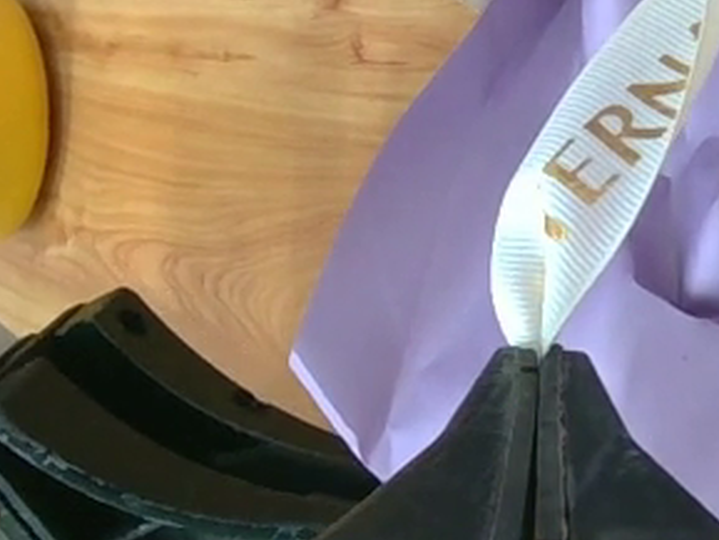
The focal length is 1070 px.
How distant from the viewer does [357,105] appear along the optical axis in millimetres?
321

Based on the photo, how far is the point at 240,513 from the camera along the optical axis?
0.220 metres

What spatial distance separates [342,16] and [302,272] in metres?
0.083

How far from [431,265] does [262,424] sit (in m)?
0.063

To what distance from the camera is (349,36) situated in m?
0.322

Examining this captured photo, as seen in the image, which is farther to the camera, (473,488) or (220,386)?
(220,386)

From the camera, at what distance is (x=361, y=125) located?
12.62 inches

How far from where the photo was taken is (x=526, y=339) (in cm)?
14.0

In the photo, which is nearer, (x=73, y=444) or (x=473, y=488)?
(x=473, y=488)

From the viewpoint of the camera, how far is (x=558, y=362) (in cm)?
13.1

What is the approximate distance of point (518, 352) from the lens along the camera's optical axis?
0.136 m

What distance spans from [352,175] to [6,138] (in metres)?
0.219

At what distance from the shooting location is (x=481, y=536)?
0.081 m

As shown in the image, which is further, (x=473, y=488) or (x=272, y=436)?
(x=272, y=436)

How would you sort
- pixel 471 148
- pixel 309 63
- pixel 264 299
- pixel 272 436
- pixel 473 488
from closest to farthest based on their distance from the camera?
pixel 473 488, pixel 471 148, pixel 272 436, pixel 309 63, pixel 264 299

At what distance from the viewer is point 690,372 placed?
0.183m

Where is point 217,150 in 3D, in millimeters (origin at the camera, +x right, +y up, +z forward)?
(-48, 43, 391)

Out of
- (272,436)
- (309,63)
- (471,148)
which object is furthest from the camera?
(309,63)

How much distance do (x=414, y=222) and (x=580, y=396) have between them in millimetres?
96

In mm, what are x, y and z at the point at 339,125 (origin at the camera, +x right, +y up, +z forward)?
(-5, 44, 330)

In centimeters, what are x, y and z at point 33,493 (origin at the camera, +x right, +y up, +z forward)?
(-6.0, -4.2, 21.5)

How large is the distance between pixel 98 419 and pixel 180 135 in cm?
20.4
